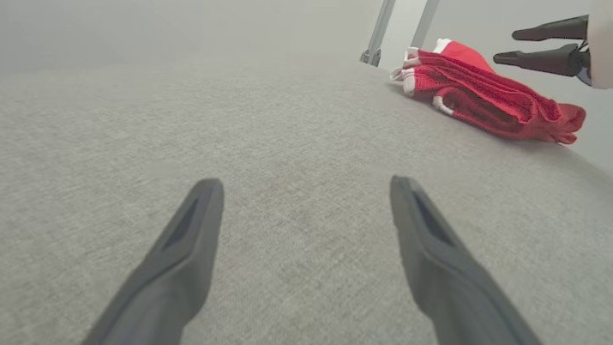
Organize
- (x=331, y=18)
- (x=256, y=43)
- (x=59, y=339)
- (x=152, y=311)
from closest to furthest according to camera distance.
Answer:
1. (x=152, y=311)
2. (x=59, y=339)
3. (x=256, y=43)
4. (x=331, y=18)

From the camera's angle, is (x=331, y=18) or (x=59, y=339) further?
(x=331, y=18)

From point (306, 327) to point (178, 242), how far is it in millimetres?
94

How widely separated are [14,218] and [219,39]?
0.613 m

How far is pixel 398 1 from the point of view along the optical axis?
3.383ft

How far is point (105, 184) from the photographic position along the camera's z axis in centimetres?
21.0

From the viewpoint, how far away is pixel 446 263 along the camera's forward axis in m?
0.076

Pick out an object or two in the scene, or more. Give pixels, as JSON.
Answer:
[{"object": "garment", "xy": [493, 98]}]

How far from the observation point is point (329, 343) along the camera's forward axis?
163 mm

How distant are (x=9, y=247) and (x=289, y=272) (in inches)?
4.26

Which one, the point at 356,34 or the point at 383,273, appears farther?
the point at 356,34

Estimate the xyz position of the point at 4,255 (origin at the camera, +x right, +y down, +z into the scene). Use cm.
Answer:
(-11.0, 3.0, 15.8)

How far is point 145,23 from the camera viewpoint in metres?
0.616

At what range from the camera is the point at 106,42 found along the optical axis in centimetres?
58.6

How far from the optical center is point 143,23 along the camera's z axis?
61.3 centimetres

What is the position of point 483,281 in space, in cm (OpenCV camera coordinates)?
(3.0, 1.8, 7.3)

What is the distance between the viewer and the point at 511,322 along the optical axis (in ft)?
0.219
